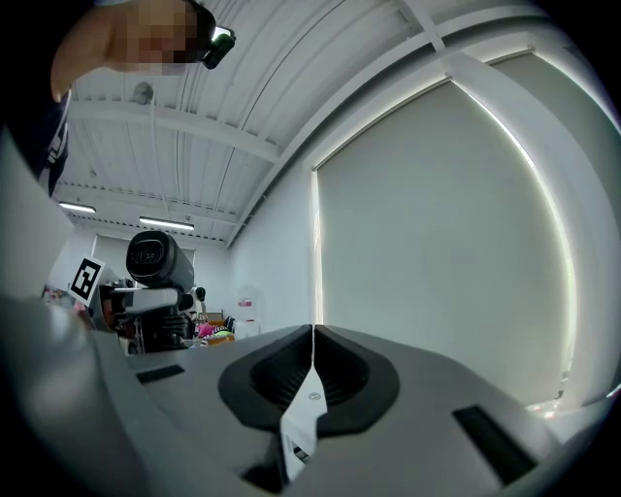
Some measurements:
### Distance, the spot at [421, 140] to the spot at [264, 248] in centimeters? Tell me briefly.
~207.1 centimetres

### What's the depth to the spot at [303, 295] in centimeters? Tell me briefly.
The depth is 120.3 centimetres.

### Please determine how far apart the spot at [439, 305] and the spot at [413, 320] are. Use centimeters. Tell me briefly.
approx 16.4 centimetres

### Tell me the distance between the camera and the spot at [413, 320]. Use centimeters. Tell me briefly.
About 67.7 centimetres.

